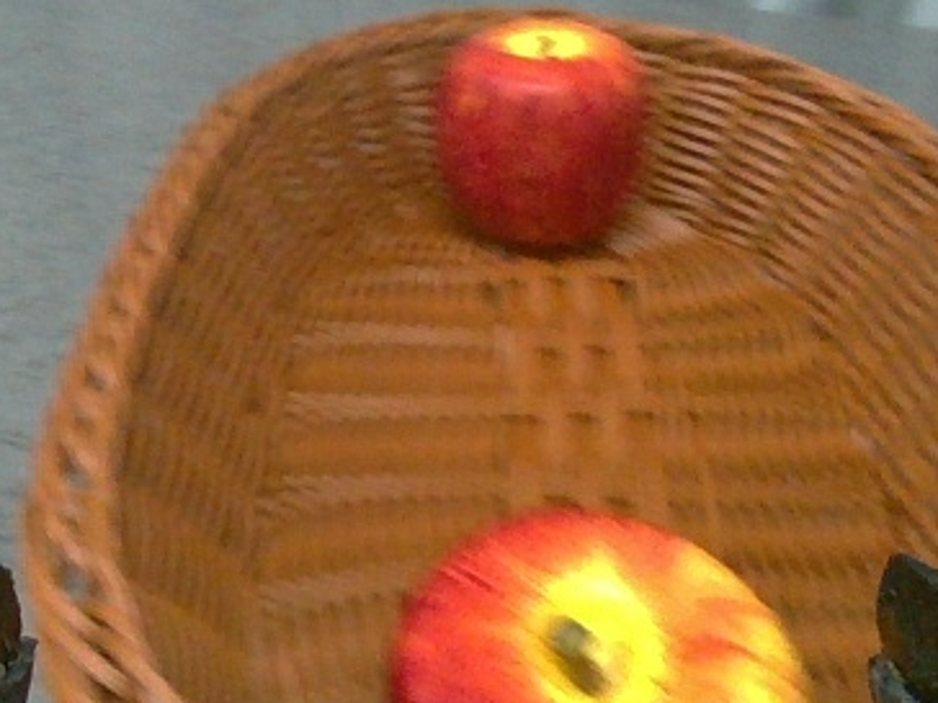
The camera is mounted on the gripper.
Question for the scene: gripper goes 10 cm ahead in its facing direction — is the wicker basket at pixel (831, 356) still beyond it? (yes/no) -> Yes.
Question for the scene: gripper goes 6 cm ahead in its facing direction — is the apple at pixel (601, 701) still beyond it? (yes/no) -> No.
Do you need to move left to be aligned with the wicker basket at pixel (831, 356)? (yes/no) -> No.
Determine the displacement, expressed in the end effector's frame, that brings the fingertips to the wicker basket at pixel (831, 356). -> 14.4 cm to the right; 8.7 cm down; 19.3 cm forward.
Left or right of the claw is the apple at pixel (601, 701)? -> right
